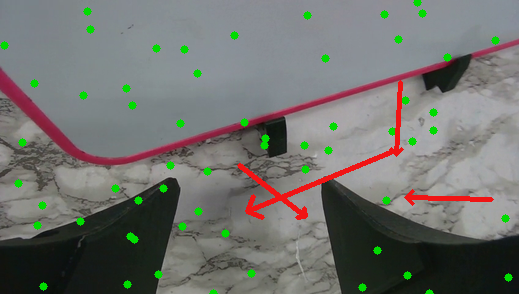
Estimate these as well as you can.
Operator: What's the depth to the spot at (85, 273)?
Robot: About 6.9cm
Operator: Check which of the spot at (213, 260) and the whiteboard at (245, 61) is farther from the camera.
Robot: The spot at (213, 260)
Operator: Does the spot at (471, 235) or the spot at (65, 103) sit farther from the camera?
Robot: The spot at (471, 235)
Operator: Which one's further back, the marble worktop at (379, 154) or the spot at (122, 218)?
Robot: The marble worktop at (379, 154)
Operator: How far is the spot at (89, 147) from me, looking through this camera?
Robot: About 13.6cm
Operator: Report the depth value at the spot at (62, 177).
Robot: About 17.2cm
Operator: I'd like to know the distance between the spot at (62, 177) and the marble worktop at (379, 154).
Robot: About 23.5cm
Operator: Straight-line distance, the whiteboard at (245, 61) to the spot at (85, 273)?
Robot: About 10.8cm
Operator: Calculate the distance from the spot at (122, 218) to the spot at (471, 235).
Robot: About 28.7cm
